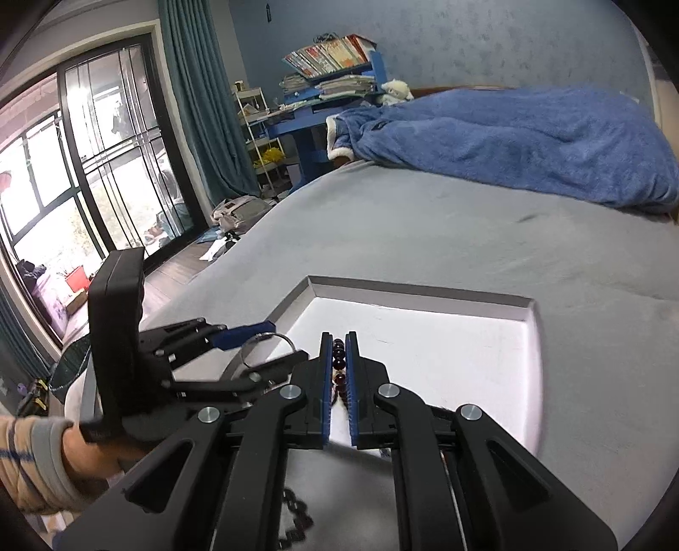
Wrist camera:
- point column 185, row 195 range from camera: 1.79 metres
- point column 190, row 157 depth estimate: 1.63 metres
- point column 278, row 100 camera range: 1.77 metres
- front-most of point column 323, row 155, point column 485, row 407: point column 485, row 407
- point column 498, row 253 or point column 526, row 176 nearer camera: point column 498, row 253
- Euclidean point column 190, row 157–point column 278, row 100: 0.86 metres
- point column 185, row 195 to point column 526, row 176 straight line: 2.19 metres
